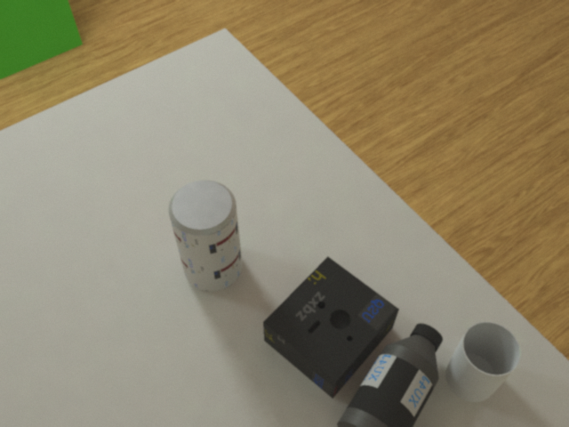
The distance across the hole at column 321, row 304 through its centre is 0.008 metres.
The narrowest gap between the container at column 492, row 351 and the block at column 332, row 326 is 0.065 metres.
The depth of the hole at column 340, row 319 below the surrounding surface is 0.008 metres.
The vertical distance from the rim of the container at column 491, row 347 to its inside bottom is 0.073 metres.
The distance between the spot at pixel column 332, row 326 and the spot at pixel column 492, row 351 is 0.163 metres.
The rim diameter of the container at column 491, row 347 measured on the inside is 0.051 metres.
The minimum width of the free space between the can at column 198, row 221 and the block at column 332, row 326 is 0.070 metres.
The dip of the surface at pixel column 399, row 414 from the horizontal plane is 30 deg.
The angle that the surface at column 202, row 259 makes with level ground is 90 deg.
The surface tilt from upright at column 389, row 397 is 90 deg.
